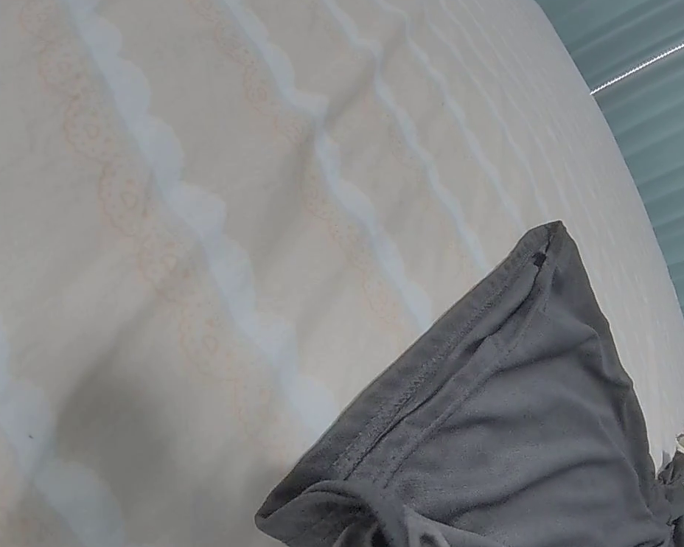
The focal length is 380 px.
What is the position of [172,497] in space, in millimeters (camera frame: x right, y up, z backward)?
(-50, -62, -95)

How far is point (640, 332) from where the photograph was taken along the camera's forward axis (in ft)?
1.549

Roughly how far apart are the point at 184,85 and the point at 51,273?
89mm

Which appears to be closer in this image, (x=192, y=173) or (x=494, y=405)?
(x=192, y=173)

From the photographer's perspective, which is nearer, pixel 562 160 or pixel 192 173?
pixel 192 173

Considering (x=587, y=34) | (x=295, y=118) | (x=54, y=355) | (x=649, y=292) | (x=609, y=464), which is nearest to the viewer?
(x=54, y=355)

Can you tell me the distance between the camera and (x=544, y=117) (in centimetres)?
46.1

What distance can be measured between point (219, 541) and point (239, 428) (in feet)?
0.117

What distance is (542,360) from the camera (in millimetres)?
221

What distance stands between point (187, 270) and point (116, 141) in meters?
0.052

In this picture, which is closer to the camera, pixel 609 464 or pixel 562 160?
pixel 609 464

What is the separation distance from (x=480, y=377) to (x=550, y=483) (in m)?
0.103

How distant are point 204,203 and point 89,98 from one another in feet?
0.188

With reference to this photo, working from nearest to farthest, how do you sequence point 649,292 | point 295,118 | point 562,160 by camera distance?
point 295,118 < point 562,160 < point 649,292

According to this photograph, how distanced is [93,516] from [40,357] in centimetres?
4.5

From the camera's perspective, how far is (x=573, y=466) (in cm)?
21.6

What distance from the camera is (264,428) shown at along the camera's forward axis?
119mm

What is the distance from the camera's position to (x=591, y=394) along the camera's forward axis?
259mm

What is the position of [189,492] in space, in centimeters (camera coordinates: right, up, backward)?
(-4.6, -6.2, -9.8)

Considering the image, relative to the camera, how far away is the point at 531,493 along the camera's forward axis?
0.594ft

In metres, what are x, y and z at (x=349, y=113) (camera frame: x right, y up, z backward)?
(0.002, 0.085, -0.201)

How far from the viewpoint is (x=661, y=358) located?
54.7 centimetres

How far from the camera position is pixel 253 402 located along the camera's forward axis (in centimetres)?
12.0
